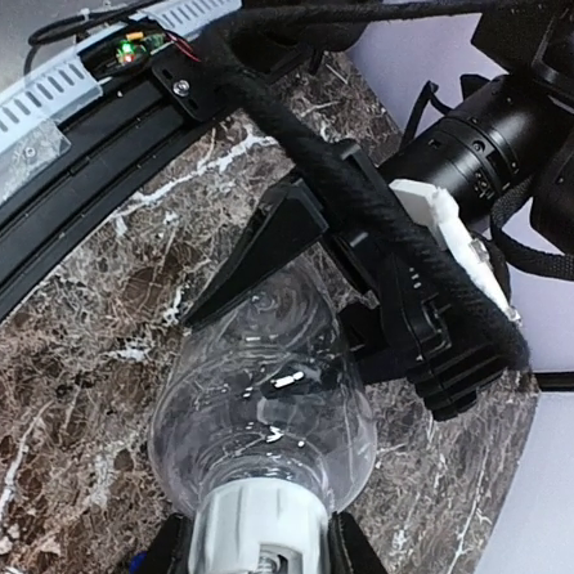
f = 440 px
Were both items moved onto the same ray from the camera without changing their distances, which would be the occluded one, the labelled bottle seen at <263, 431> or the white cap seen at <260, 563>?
the labelled bottle

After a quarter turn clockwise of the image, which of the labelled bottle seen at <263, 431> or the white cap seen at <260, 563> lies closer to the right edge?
the labelled bottle

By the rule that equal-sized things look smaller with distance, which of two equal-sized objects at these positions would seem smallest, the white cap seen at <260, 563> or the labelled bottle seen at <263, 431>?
the labelled bottle

